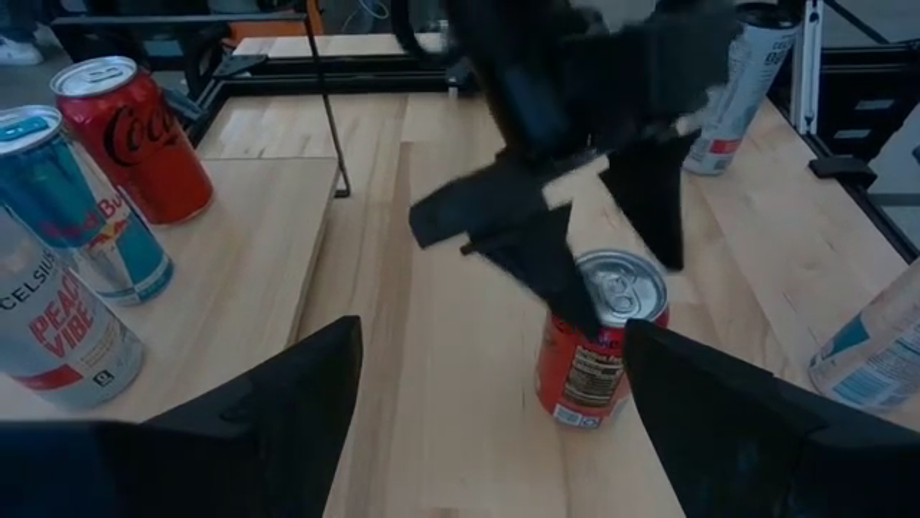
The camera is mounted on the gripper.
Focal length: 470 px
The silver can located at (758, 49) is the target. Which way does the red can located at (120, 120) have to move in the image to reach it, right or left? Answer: right
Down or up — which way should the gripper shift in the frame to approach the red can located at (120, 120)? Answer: up
